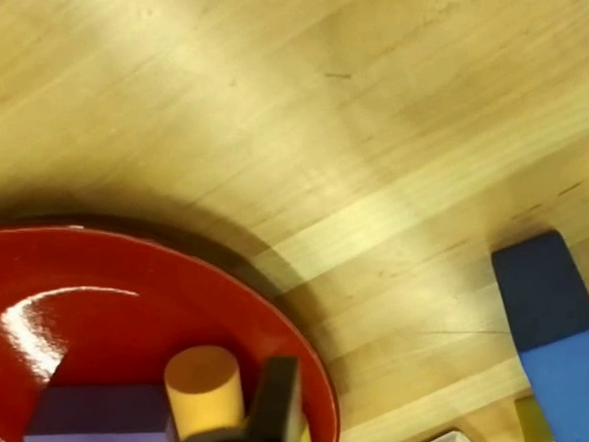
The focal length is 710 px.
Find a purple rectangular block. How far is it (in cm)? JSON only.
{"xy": [94, 421], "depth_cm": 37.4}
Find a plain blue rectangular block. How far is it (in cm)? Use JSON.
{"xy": [570, 367], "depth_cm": 29.8}
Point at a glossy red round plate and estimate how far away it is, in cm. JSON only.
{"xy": [29, 301], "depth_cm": 35.9}
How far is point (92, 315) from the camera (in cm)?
36.6
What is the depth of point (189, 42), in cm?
28.7
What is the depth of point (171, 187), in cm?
32.6
